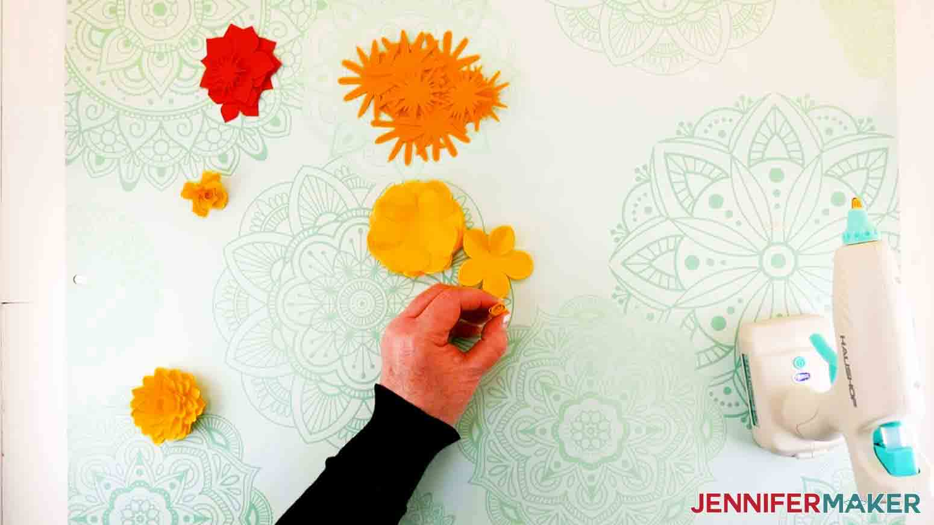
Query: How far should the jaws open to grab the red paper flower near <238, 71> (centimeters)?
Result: approx. 8.0 cm
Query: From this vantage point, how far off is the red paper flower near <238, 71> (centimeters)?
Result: approx. 65.1 cm
